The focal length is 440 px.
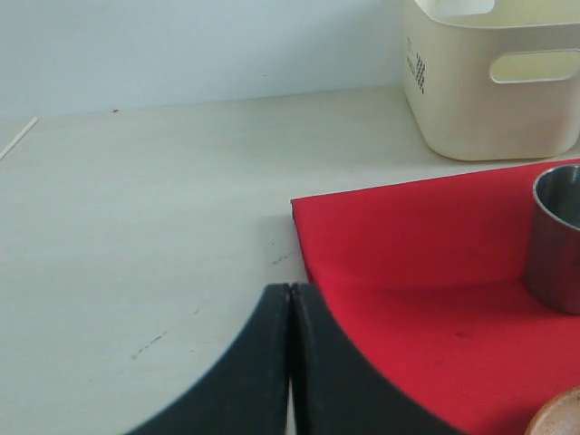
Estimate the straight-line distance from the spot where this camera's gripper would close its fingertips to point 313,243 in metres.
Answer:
0.252

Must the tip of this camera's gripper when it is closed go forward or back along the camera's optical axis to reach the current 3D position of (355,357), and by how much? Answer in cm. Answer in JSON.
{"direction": "back", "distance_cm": 3.9}

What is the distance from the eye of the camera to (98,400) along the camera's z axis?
0.951 ft

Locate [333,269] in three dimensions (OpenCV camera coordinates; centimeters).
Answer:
(3.5, 5.6, 34.7)

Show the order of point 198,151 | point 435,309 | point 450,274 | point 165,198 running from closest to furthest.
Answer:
1. point 435,309
2. point 450,274
3. point 165,198
4. point 198,151

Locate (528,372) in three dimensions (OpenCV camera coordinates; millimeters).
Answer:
(143, 104, 268)

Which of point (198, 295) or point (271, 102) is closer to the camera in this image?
point (198, 295)

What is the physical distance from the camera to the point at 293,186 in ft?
1.539

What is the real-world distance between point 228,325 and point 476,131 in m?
0.310

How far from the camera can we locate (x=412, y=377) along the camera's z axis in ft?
0.893

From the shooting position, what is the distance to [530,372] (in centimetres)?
26.7

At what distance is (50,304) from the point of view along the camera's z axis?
0.362m

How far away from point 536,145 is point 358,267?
0.826 feet

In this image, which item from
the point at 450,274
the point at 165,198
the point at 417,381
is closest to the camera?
the point at 417,381

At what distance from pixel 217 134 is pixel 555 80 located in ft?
1.242

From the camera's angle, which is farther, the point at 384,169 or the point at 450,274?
the point at 384,169

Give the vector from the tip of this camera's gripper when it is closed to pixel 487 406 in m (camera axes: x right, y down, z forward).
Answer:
(0.110, 0.086, 0.134)

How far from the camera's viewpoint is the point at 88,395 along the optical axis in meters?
0.293

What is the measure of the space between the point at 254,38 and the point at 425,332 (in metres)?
0.466

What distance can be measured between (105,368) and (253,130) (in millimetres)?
354

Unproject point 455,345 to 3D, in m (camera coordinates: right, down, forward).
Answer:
(0.107, 0.095, 0.287)

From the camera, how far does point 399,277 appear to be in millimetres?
338

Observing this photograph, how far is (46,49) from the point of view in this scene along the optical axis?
617mm

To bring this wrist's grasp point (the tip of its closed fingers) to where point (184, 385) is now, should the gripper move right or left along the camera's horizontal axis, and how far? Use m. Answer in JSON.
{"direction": "left", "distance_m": 0.069}

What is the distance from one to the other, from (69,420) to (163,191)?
25.0 centimetres

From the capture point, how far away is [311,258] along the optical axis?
1.171ft

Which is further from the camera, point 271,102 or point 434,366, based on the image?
point 271,102
